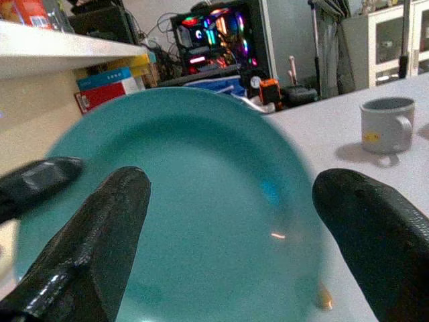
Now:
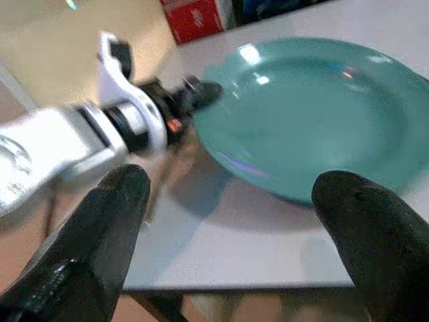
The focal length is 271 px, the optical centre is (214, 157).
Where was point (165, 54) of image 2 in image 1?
hidden
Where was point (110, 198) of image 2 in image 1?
on the gripper
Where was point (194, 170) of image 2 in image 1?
hidden
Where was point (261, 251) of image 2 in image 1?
out of view
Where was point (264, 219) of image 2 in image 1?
out of view
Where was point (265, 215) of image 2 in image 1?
out of view
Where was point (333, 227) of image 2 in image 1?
on the gripper
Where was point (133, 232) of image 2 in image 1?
on the gripper
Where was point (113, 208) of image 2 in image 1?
on the gripper
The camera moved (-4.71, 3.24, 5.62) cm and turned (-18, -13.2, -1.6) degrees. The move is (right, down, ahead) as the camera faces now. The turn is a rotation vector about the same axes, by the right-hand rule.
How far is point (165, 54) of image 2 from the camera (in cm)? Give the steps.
Match in image 1: hidden, so can't triangulate
Depth by eye ≈ 71.0 cm
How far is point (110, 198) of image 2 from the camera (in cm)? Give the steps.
Match in image 1: it moves with the camera, so can't triangulate
Depth by eye ≈ 7.2 cm
